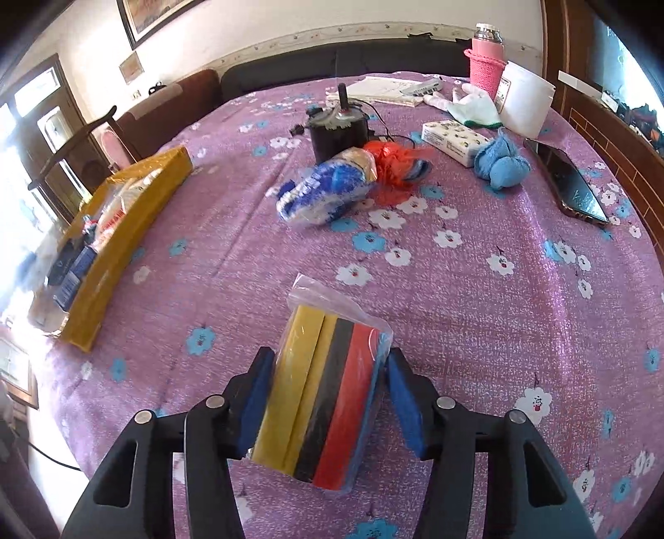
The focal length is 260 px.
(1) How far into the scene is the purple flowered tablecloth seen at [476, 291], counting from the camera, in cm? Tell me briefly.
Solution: About 14 cm from the camera.
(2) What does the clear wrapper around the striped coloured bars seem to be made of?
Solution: clear plastic
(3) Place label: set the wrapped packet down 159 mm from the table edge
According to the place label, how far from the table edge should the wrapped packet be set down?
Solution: 159 mm
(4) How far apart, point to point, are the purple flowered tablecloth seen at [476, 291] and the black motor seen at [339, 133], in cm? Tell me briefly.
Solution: Roughly 17 cm.
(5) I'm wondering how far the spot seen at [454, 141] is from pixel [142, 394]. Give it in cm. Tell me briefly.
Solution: roughly 35 cm
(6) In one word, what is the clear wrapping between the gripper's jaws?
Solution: packet
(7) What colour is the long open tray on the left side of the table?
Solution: yellow
